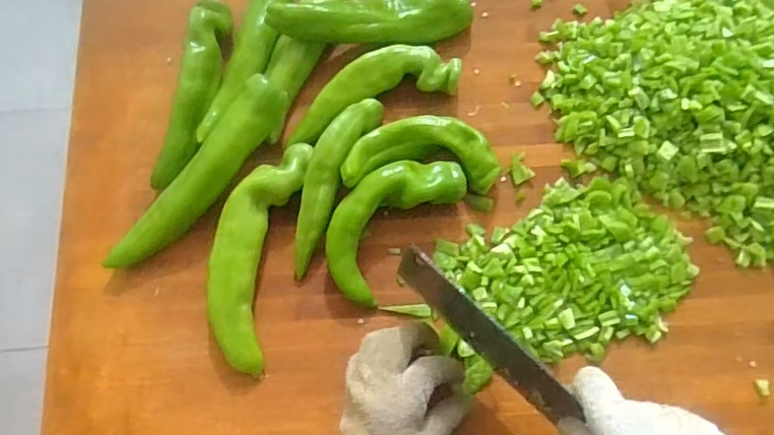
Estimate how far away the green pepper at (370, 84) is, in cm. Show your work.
Opposite edges: (290, 134), (460, 74)
Physical size ≈ 16.9 cm
Size in the image = √((460 − 290)² + (134 − 74)²) = 180 px
Focal length ≈ 570 px
Depth = focal length × physical size ÷ size in the image = 570 × 16.9 ÷ 180 = 53.5 cm
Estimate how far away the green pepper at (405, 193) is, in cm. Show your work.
Opposite edges: (454, 162), (345, 297)
Physical size ≈ 15.1 cm
Size in the image = √((454 − 345)² + (297 − 162)²) = 174 px
Depth = focal length × physical size ÷ size in the image = 570 × 15.1 ÷ 174 = 49.5 cm
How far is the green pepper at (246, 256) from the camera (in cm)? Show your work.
Opposite edges: (294, 144), (243, 373)
Physical size ≈ 20.4 cm
Size in the image = √((294 − 243)² + (373 − 144)²) = 235 px
Depth = focal length × physical size ÷ size in the image = 570 × 20.4 ÷ 235 = 49.5 cm
